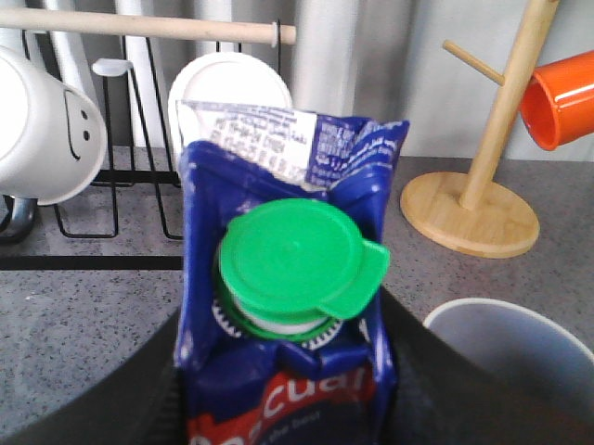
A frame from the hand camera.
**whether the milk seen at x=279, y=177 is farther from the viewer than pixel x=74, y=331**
No

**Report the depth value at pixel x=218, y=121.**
3.9 inches or so.

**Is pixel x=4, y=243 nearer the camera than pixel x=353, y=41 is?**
Yes

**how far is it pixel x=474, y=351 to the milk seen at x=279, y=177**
Around 7.2 inches, point to point.

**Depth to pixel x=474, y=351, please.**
Looks like 9.2 inches.

